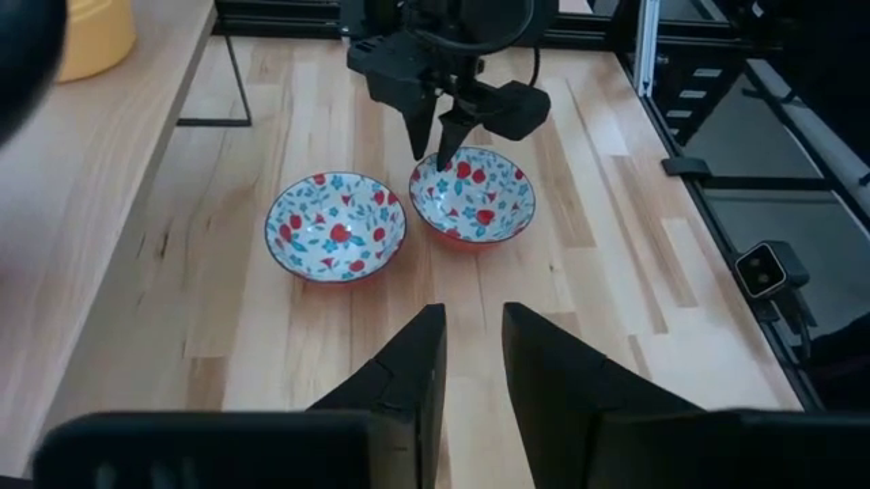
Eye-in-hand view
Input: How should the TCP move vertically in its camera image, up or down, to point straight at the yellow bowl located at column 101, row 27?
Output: up
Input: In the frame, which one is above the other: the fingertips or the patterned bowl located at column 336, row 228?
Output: the patterned bowl located at column 336, row 228
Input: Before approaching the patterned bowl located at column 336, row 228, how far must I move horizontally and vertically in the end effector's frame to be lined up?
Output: left by 4.4 in, then down by 2.9 in
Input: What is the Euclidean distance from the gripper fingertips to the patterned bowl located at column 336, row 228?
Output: 13.5 in
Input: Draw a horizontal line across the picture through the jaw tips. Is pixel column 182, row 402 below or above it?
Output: below
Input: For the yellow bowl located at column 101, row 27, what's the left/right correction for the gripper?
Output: left by 9.6 in
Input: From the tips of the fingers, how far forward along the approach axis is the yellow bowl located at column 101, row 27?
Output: 9.4 in
